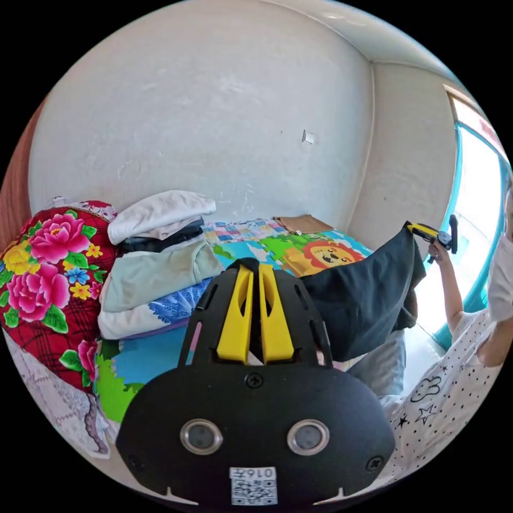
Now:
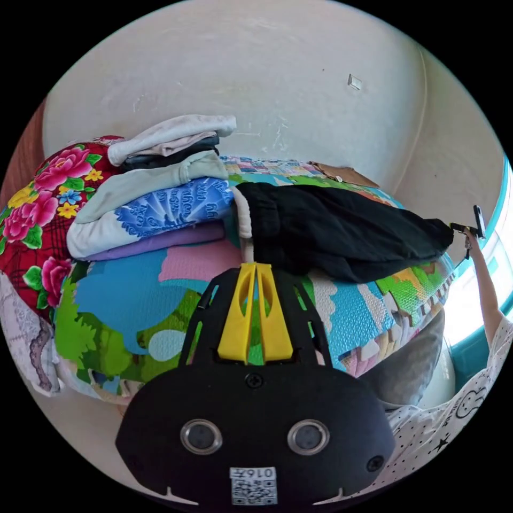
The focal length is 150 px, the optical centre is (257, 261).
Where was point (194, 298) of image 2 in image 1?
hidden
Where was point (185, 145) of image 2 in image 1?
[177, 229]
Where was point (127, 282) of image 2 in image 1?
[165, 354]
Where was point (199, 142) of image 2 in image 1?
[188, 225]
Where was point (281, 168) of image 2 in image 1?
[251, 230]
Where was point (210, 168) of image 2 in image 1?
[213, 268]
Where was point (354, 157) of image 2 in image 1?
[310, 205]
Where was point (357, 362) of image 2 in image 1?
hidden
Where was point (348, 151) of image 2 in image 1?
[304, 201]
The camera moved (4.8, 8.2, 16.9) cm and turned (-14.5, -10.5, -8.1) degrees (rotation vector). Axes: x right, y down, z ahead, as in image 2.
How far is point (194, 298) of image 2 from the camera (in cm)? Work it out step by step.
Match in image 1: hidden, so can't triangulate
Depth ≈ 22.7 cm
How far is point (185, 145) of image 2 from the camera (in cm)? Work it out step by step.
Match in image 1: (177, 229)
Lens distortion: too large to triangulate
Depth ≈ 39.1 cm
